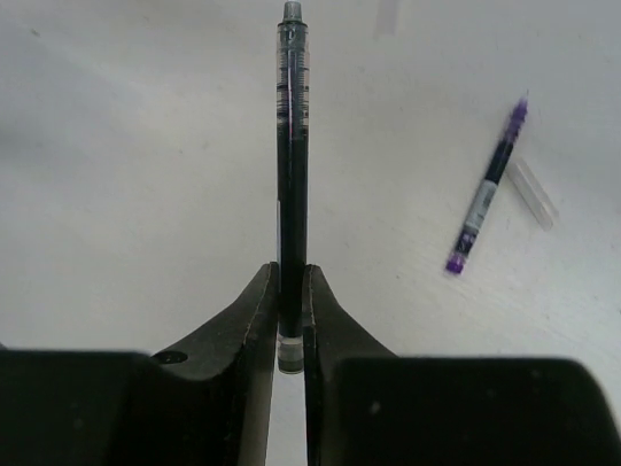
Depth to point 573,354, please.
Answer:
24.9 cm.
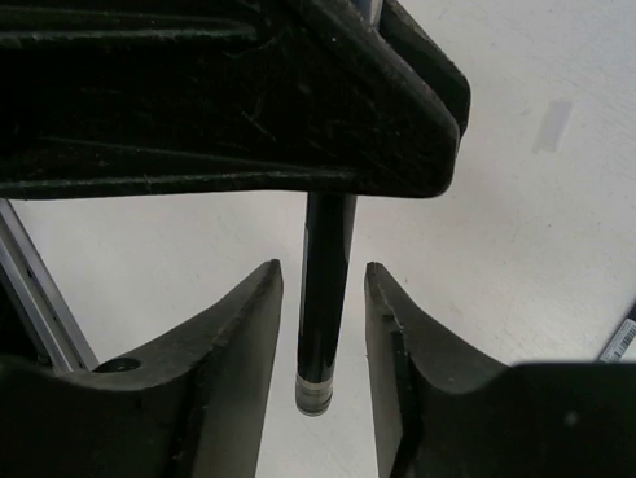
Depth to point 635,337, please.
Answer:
28.3 cm.
